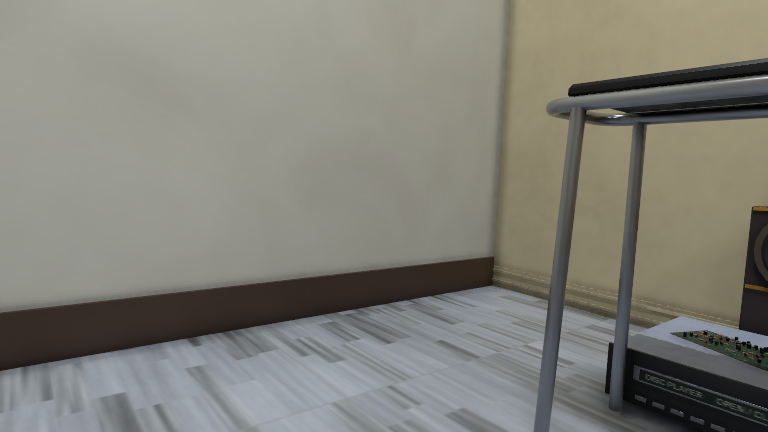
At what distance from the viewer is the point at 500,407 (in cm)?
68.0

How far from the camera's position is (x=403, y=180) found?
1214 millimetres

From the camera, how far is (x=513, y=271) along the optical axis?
139.7 cm

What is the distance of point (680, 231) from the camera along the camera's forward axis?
1030mm

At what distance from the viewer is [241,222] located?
3.143ft

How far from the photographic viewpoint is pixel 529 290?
134.6 cm

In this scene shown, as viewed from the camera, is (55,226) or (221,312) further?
(221,312)

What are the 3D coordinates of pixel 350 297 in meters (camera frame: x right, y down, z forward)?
(-0.081, 0.196, 1.132)

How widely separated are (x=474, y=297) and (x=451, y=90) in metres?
0.574

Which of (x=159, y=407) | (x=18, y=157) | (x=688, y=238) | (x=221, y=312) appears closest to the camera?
(x=159, y=407)

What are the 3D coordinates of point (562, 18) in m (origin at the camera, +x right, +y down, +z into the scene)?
(0.477, -0.528, 1.258)

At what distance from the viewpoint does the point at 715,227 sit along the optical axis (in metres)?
0.975

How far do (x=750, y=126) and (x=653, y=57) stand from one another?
25.9 cm

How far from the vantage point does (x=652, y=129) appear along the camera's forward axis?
3.525 ft

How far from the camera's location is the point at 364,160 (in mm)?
1132

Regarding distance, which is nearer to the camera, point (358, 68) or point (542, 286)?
point (358, 68)

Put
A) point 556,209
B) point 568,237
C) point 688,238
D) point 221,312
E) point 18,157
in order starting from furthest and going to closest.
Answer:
point 556,209 > point 688,238 > point 221,312 > point 18,157 > point 568,237

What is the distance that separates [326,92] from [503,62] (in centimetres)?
63.5

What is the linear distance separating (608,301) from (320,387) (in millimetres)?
787

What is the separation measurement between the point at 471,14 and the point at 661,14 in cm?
47.0

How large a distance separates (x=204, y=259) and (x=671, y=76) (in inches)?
31.96

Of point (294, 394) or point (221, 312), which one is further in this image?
point (221, 312)

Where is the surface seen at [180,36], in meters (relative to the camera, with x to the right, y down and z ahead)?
(-0.370, -0.326, 0.855)
